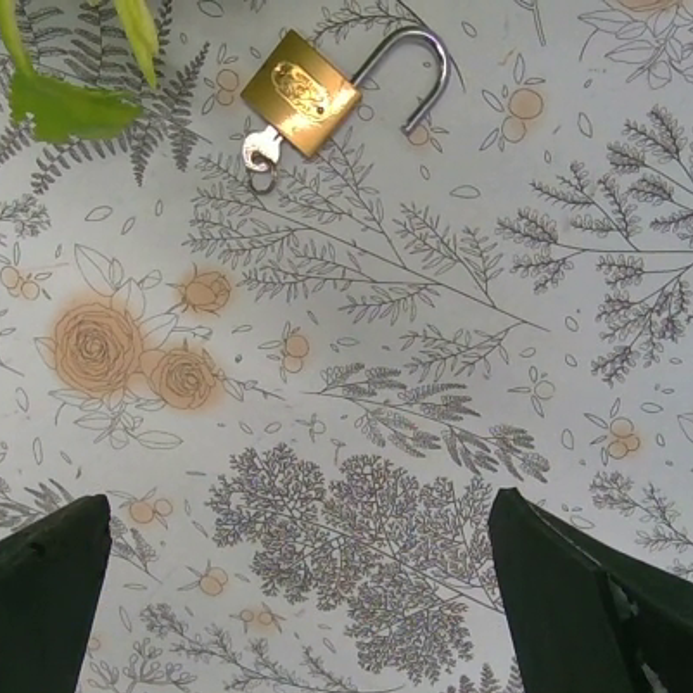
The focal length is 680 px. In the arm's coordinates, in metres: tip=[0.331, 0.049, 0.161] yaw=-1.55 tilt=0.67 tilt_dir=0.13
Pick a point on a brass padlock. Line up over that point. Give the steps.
Brass padlock: at (299, 94)
Going straight down, the gripper lands at: (334, 395)
Error right in the image ≈ -0.015 m
Error up in the image ≈ 0.118 m
Image right, in the arm's axes = (cos(yaw), sin(yaw)) = (cos(-1.55), sin(-1.55)) = (0.021, -1.000)
Image up, in the arm's axes = (-sin(yaw), cos(yaw)) = (1.000, 0.021)
Move = error right · image right + error up · image up = -0.015 · (0.021, -1.000) + 0.118 · (1.000, 0.021) = (0.118, 0.017) m
Target = tip + move = (0.331, 0.049) + (0.118, 0.017) = (0.449, 0.066) m
Distance to move = √(0.118² + 0.017²) = 0.119 m
Already lined up (within 0.02 m)? 0.119 ≥ 0.02, so no
